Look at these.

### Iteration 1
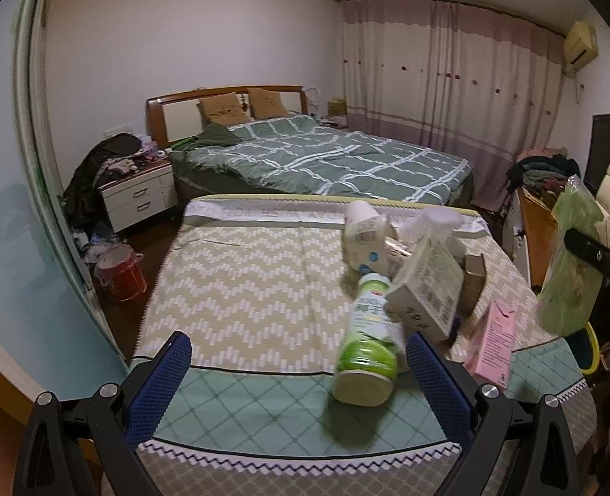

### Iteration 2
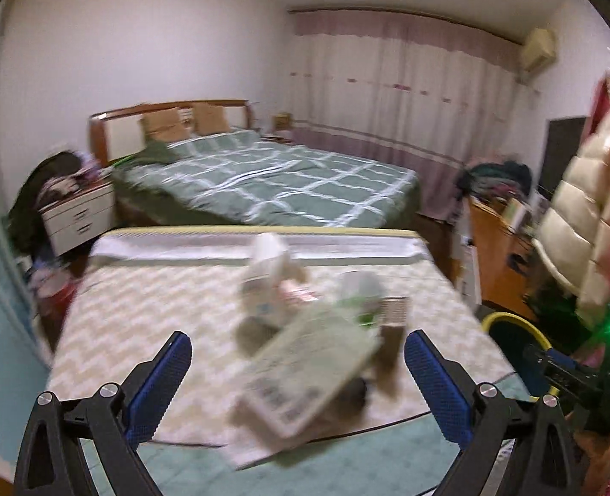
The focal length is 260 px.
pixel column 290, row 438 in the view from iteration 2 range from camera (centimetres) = 18.3
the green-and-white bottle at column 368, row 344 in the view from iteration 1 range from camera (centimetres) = 19.8
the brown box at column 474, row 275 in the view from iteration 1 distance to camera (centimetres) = 27.0
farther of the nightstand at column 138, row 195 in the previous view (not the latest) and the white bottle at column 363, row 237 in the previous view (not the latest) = nightstand
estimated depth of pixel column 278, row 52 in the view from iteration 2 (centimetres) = 286.4
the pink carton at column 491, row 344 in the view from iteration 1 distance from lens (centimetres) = 20.0
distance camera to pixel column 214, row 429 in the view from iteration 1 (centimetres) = 17.4
